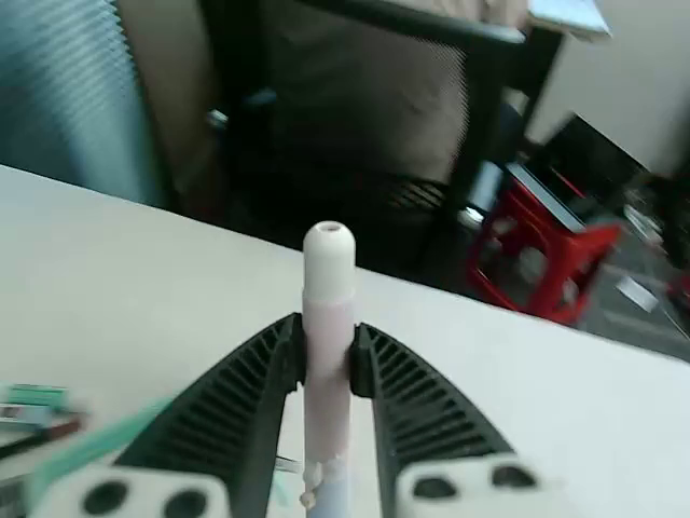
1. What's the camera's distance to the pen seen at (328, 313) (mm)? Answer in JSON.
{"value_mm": 138}
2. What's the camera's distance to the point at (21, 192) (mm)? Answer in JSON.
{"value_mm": 555}
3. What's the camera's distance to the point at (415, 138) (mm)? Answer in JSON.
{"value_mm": 729}
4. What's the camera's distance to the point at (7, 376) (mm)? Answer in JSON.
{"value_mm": 418}
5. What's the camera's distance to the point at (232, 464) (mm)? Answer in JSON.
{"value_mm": 87}
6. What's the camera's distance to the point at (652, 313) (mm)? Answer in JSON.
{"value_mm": 1772}
